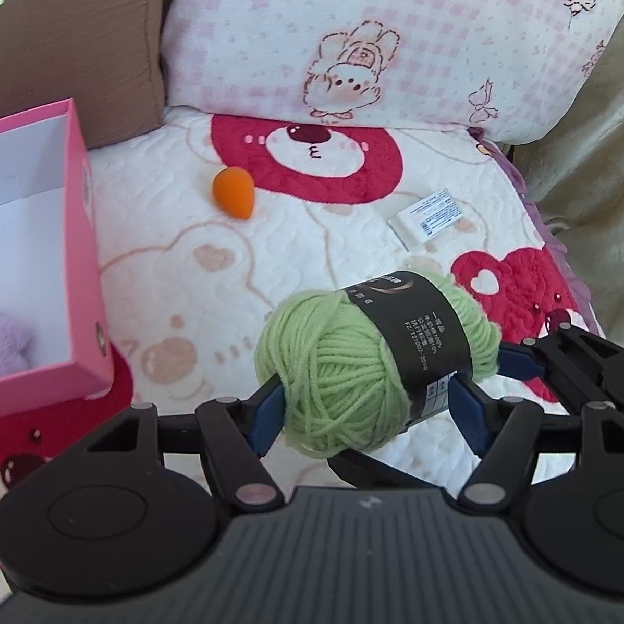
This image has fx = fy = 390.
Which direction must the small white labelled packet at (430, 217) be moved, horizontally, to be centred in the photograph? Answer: Left.
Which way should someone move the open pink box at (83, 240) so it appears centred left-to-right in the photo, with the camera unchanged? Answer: Right.
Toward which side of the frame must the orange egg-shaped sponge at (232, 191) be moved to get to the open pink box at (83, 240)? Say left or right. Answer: Left.
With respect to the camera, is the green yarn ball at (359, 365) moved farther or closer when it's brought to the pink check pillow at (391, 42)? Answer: Farther.
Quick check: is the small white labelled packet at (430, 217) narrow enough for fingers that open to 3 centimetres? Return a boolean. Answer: False
